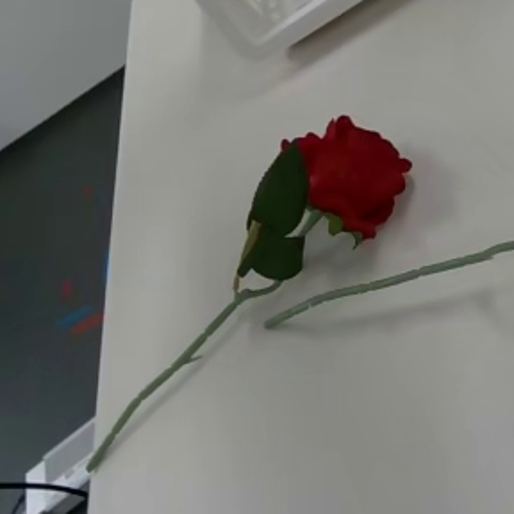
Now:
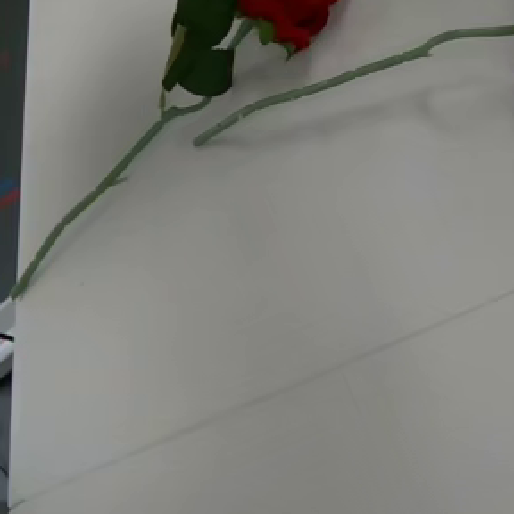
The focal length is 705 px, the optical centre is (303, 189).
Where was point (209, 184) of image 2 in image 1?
[279, 369]
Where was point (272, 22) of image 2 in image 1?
[340, 216]
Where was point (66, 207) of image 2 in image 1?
[143, 380]
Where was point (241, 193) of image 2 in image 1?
[310, 381]
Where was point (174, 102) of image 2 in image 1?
[247, 285]
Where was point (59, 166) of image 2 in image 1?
[138, 337]
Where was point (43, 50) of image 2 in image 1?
[128, 219]
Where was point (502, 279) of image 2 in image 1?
out of view
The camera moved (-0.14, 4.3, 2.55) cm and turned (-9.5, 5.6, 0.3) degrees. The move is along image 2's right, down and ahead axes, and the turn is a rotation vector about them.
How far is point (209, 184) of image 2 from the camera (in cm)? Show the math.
Same point in image 1: (279, 369)
Lens distortion: small
Corrected for the turn = (279, 369) rotated by (9.5, -5.6, -0.3) degrees = (212, 250)
Disparity in y = 250 − 184 = 66 px
Pixels from centre = 250 − 189 = 61 px
Depth = (focal length × move down − pixels from centre × move ahead) ÷ disparity = (705 × 4.3 − 61 × 2.55) ÷ 66 = (3031.5 − 155.55) ÷ 66 = 2875.95 ÷ 66 = 43.6 cm
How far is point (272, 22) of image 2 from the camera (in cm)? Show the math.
Same point in image 1: (340, 216)
Lens distortion: small
Corrected for the turn = (340, 216) rotated by (9.5, -5.6, -0.3) degrees = (271, 99)
Disparity in y = 99 − 22 = 77 px
Pixels from centre = 99 − 189 = -90 px
Depth = (focal length × move down − pixels from centre × move ahead) ÷ disparity = (705 × 4.3 − (-90) × 2.55) ÷ 77 = (3031.5 − (-229.5)) ÷ 77 = 3261 ÷ 77 = 42.4 cm
